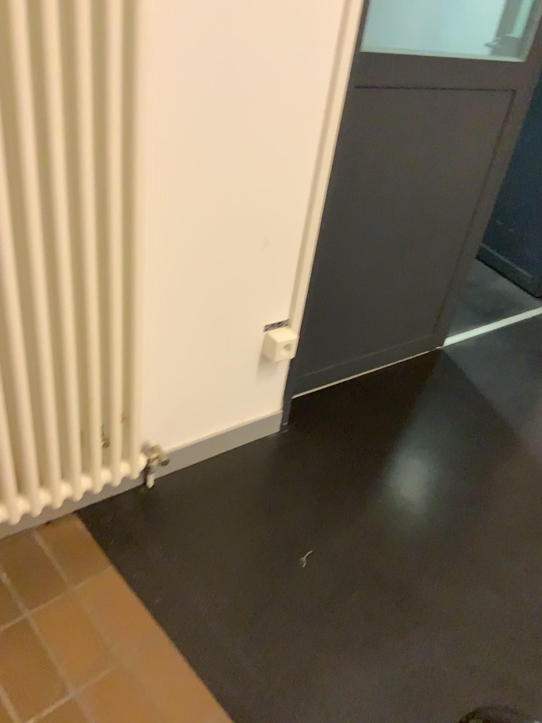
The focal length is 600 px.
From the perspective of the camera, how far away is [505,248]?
3.12 m

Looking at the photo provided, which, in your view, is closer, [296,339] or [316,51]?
[316,51]

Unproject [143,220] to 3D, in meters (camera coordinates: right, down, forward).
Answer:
(-0.25, -0.27, 1.18)

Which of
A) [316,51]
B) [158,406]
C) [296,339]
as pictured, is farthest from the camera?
[296,339]

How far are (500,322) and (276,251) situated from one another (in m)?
1.56

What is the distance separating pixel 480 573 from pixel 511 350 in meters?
1.22

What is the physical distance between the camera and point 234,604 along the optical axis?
135 centimetres

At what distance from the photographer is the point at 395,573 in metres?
1.48

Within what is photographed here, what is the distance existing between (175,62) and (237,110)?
0.55ft

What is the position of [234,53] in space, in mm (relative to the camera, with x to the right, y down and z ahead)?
(-71, -576, 1136)

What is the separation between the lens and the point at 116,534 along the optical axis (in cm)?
146

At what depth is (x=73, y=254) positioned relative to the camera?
1.10 meters

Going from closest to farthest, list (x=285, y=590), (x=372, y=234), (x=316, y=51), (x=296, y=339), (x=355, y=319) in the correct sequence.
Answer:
(x=316, y=51) < (x=285, y=590) < (x=296, y=339) < (x=372, y=234) < (x=355, y=319)

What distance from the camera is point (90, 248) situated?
1084 mm

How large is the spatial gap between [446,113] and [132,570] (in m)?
1.48

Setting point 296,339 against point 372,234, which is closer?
point 296,339

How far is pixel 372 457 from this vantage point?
1.82 metres

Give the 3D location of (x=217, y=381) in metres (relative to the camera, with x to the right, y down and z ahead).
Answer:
(-0.15, 0.06, 1.60)

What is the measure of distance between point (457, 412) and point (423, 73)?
1.09 meters

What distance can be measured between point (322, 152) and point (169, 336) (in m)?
0.55

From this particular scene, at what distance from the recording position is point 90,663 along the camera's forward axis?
1192mm

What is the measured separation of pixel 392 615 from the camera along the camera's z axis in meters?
1.38

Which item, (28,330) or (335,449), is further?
(335,449)
